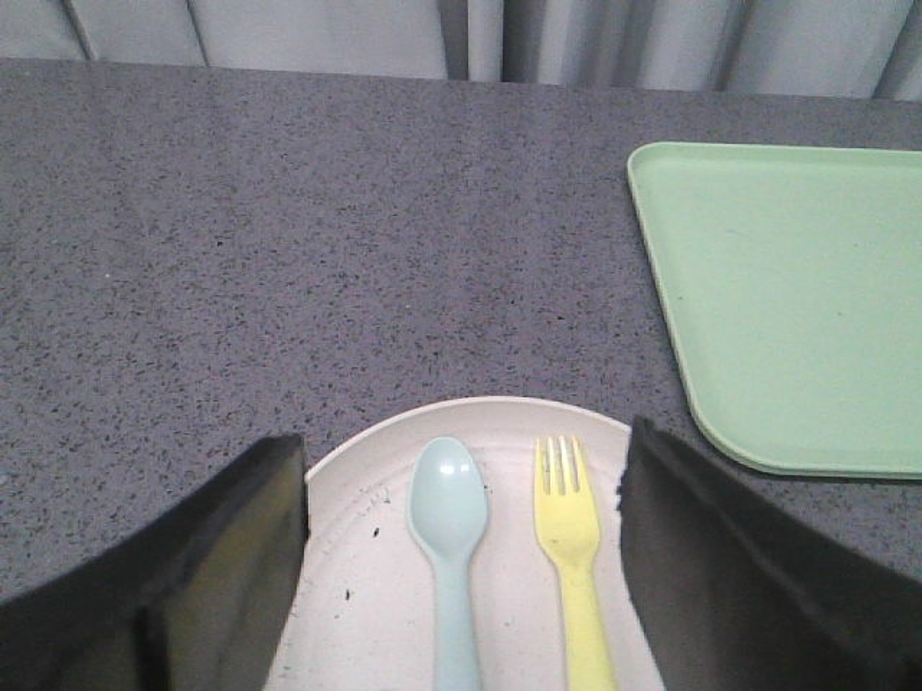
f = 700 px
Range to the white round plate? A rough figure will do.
Approximately 27 cm.
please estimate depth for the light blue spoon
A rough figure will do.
Estimated at 29 cm.
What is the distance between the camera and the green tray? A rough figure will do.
Close to 41 cm.
